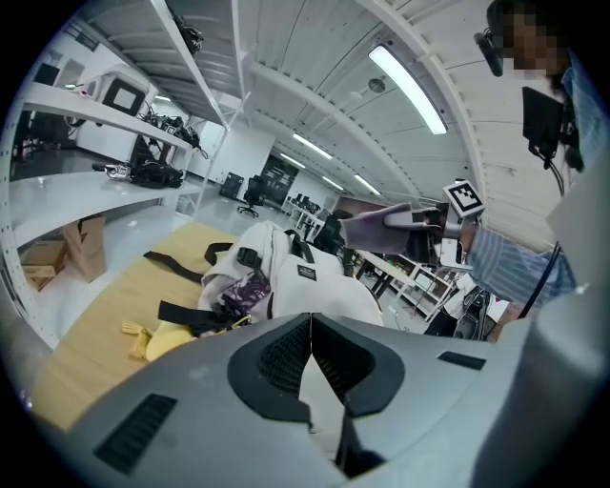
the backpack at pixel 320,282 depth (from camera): 0.9 ft.
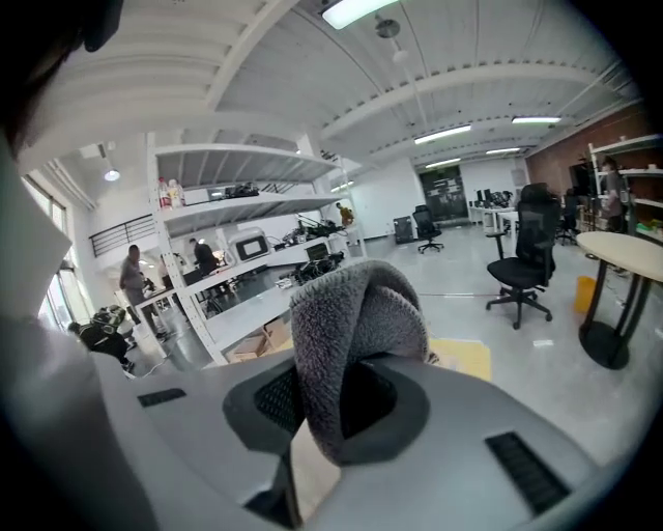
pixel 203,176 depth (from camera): 3.3 ft.
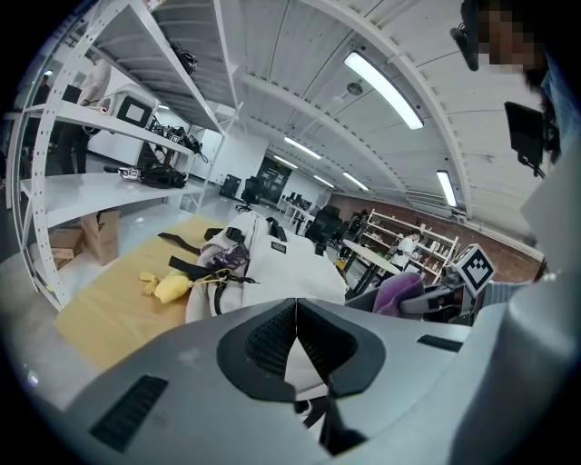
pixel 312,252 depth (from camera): 1.4 ft.
